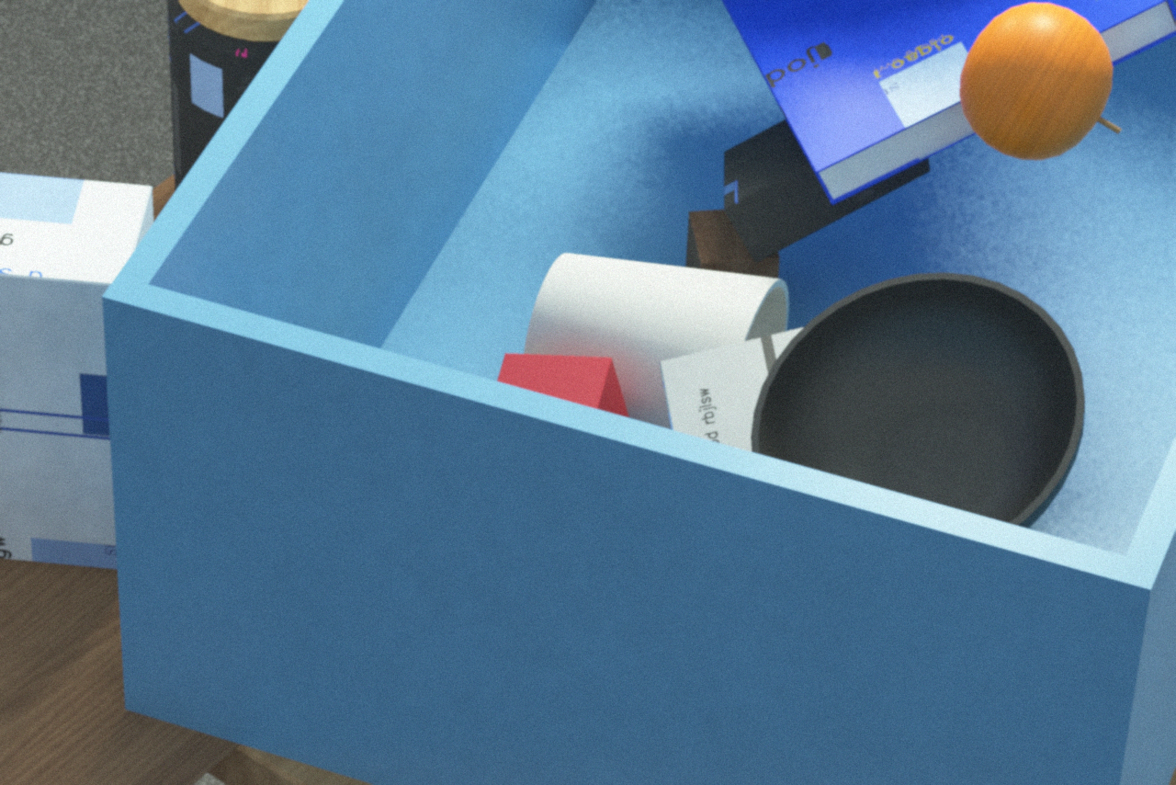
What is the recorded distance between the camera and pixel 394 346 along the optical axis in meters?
1.991

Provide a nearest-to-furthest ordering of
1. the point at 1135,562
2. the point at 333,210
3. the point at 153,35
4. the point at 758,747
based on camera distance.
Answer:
the point at 1135,562, the point at 758,747, the point at 333,210, the point at 153,35

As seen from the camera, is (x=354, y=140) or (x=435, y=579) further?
(x=354, y=140)

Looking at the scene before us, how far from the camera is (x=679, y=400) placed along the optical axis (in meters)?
1.822

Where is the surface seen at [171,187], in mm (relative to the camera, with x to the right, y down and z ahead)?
(-189, -93, 2070)

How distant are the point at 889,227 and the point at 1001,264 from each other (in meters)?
0.054

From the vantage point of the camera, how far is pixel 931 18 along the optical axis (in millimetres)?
1938

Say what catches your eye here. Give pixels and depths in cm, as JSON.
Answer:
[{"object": "bowl", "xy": [931, 396], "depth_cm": 174.4}]

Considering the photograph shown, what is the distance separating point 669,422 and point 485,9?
0.740 feet

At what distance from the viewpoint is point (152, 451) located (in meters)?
1.727

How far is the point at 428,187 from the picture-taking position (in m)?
1.995

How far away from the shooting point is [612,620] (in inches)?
66.72

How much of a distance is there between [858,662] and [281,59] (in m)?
0.340

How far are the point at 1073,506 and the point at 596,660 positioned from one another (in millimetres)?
302

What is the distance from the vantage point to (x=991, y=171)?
209.1 centimetres

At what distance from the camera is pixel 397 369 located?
5.439 feet

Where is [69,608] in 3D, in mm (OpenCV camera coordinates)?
(-212, 89, 1871)
